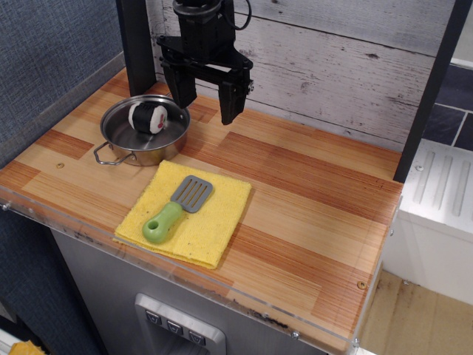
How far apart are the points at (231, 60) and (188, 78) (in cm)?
7.0
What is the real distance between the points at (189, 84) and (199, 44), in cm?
7.3
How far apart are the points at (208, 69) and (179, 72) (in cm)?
3.2
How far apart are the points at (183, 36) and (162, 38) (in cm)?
4.3
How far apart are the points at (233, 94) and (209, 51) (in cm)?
4.2
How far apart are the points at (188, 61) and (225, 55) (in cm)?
4.6
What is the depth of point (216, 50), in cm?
40.0
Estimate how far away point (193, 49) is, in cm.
39.3
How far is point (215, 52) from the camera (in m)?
0.398
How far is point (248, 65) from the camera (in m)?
0.387
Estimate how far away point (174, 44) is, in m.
0.417
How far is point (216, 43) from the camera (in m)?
0.395
